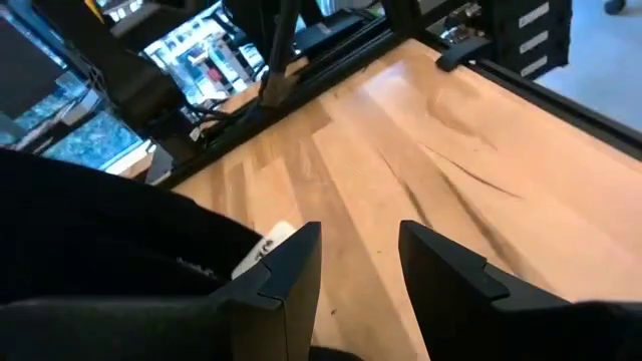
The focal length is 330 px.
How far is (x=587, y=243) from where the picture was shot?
193 millimetres

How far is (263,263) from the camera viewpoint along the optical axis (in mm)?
74

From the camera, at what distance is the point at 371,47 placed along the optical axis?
450mm

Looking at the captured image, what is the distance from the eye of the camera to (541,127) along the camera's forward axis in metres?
0.260

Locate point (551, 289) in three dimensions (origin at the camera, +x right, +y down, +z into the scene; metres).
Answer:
(0.132, 0.061, 0.187)

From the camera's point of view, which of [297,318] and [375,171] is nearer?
[297,318]

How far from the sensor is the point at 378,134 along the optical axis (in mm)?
350

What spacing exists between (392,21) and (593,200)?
34.5 centimetres

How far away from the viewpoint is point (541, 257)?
0.656 ft

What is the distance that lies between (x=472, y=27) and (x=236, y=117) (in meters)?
0.374

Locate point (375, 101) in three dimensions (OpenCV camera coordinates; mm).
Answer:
(63, -100, 394)

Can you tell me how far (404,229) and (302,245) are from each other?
0.034 m

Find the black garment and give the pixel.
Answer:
[101, 262]

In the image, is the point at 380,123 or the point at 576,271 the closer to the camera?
the point at 576,271

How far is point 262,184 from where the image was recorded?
390 mm

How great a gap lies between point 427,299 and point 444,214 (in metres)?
0.182

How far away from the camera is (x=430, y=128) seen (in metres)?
0.320

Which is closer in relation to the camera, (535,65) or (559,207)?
(559,207)

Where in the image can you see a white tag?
(263, 247)
